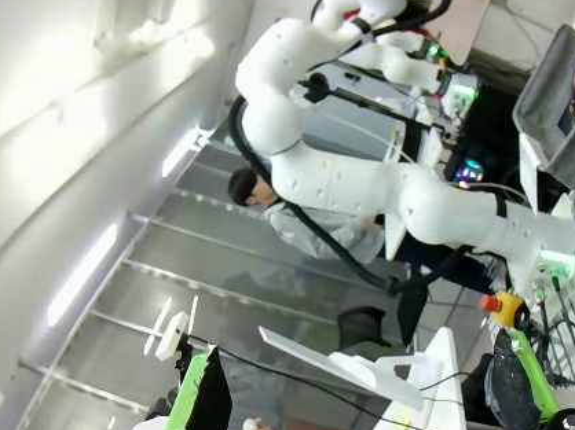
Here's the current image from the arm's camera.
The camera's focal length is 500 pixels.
I need the actual distance from the surface at (453, 422) to the surface at (178, 246), not the on-screen one. (in feet)
11.2
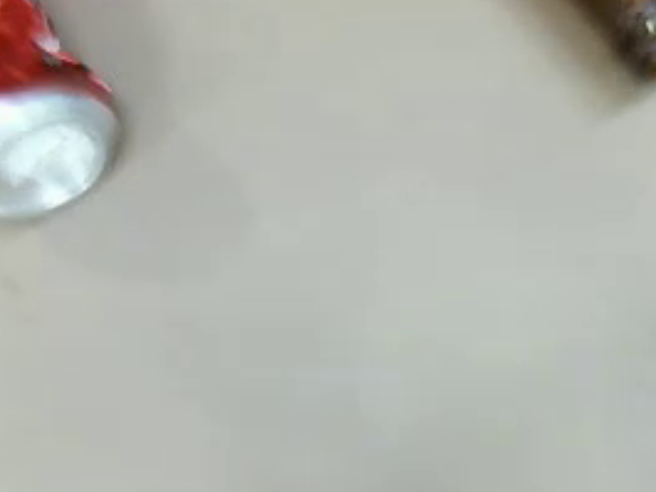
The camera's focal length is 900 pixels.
I need the actual distance from the surface at (224, 367) to the surface at (11, 218), not the on-screen one. (in feet)
0.3
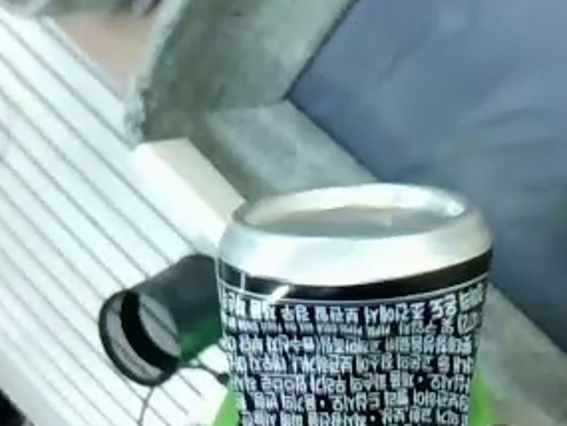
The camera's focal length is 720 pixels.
I need the actual distance from the surface at (223, 128) to the black can near (355, 351), not the on-screen one. (in feet)
0.9
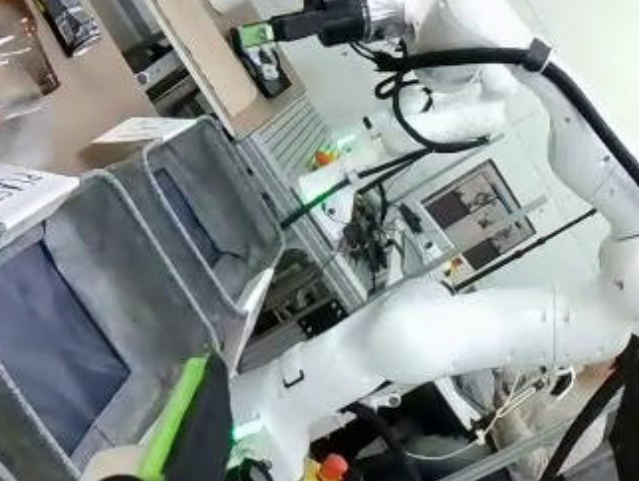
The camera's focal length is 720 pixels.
I need the actual distance from the can near (68, 16) to the surface at (102, 62), not the on-screen one. (in feet)
0.4
